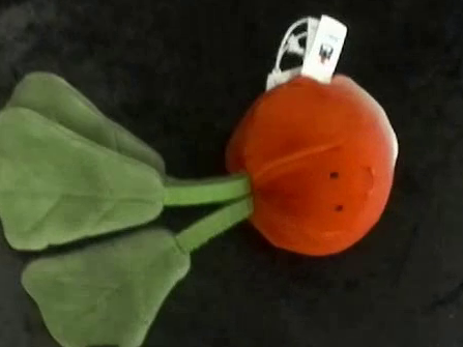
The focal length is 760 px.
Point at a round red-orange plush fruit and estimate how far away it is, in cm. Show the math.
Position in the image: (311, 145)
Edge pixels: (280, 86), (353, 243)
Span in the image = sqrt((353 - 280)^2 + (243 - 86)^2) = 173 px
Real span ≈ 7.6 cm
Distance = focal length * real span / span in the image = 760 * 7.6 / 173 = 33.4 cm
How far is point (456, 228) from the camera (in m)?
0.41
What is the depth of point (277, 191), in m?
0.33
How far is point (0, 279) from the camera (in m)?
0.37
